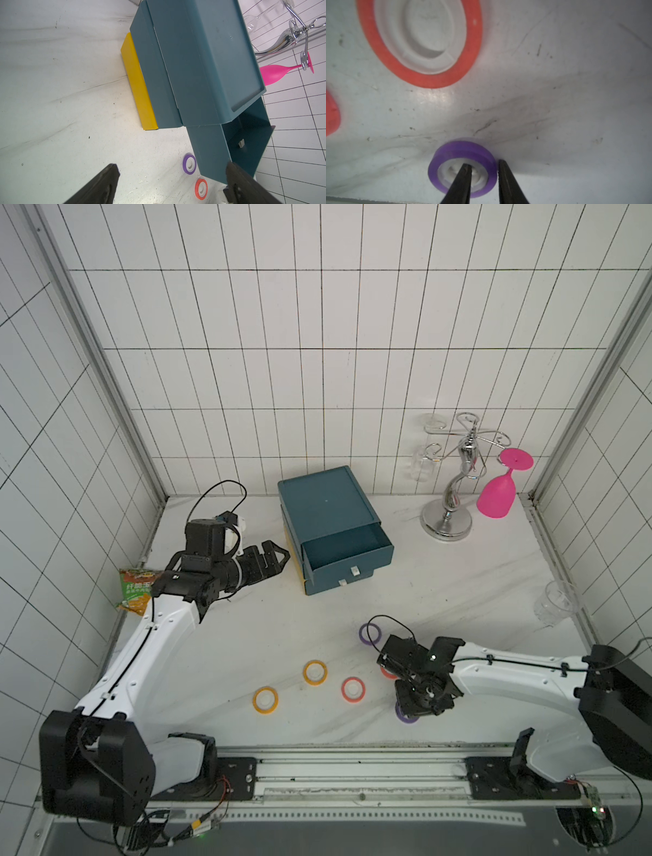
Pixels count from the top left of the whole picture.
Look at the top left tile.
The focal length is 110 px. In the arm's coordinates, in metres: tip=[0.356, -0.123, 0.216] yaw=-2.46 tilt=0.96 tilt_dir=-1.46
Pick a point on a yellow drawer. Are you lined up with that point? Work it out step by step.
Yellow drawer: at (139, 84)
Going straight down, the gripper lands at: (110, 149)
Gap right in the picture ≈ 0.026 m
Gap up in the picture ≈ 0.124 m
Picture right, in the arm's axes = (cos(yaw), sin(yaw)) = (cos(-2.46), sin(-2.46)) = (-0.777, -0.630)
Picture up, in the arm's axes = (-sin(yaw), cos(yaw)) = (0.630, -0.777)
Move = gap right * picture right + gap up * picture up = 0.026 * (-0.777, -0.630) + 0.124 * (0.630, -0.777) = (0.058, -0.113) m
Target = tip + move = (0.356, -0.123) + (0.058, -0.113) = (0.414, -0.236) m
Distance to move = sqrt(0.058^2 + (-0.113)^2) = 0.127 m
Lined up (within 0.02 m)? 0.127 >= 0.02, so no
